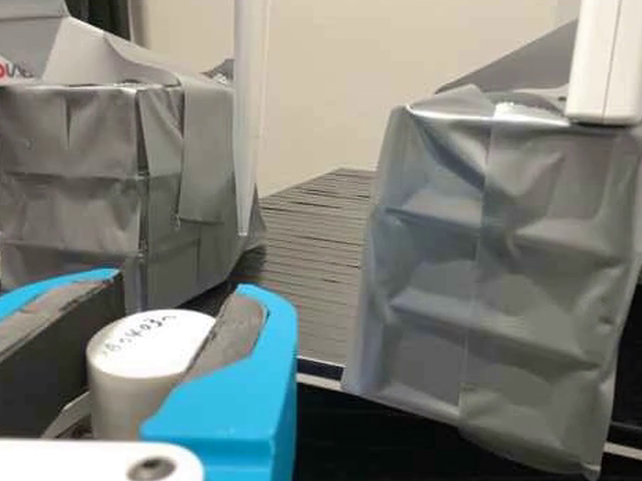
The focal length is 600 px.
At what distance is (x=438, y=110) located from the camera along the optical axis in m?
0.191

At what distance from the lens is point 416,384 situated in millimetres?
218

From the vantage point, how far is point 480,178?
188mm

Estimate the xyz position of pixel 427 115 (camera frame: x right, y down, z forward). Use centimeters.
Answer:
(3.4, -4.0, 19.0)

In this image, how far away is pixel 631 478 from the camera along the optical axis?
1.378 ft

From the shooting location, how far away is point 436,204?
0.197 meters

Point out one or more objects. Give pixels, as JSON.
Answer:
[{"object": "white cap", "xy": [153, 358]}]

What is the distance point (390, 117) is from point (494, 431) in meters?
0.116

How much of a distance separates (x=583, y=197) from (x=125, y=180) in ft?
0.635

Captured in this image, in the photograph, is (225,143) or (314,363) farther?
(225,143)

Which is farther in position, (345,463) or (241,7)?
(345,463)

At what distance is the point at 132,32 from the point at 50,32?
3.195 feet

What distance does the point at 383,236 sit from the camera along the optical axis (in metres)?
0.208

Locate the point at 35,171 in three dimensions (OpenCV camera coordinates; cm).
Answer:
(-13.5, -3.3, 29.5)

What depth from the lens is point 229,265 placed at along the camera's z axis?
0.358m

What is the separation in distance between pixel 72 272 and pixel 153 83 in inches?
3.88

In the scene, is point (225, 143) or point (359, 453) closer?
point (225, 143)

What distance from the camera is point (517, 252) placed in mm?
190
